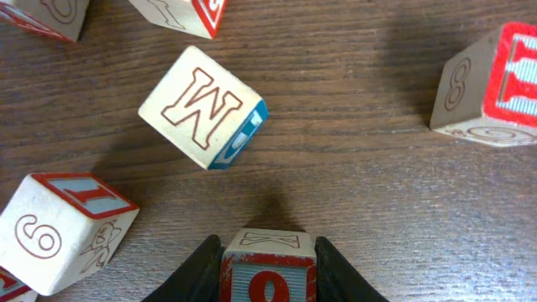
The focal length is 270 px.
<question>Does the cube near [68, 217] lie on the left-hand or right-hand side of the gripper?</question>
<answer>Going by the photo, left.</answer>
